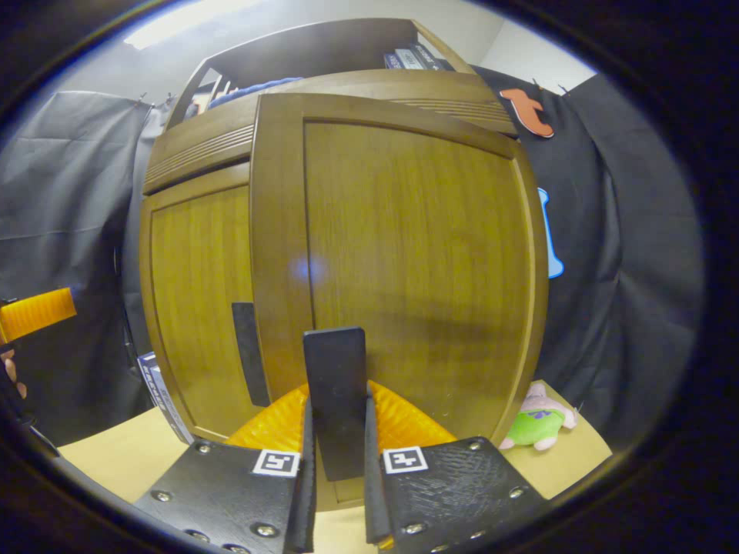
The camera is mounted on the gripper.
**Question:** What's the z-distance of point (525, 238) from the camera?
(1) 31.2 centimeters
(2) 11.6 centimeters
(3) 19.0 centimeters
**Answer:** 3

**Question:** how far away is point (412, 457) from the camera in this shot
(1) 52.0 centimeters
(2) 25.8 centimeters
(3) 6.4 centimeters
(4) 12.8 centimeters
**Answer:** 3

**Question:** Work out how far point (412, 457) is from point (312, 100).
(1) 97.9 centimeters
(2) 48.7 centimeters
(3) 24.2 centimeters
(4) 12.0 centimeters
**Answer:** 3

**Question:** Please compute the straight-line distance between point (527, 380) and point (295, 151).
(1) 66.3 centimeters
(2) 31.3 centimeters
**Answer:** 2

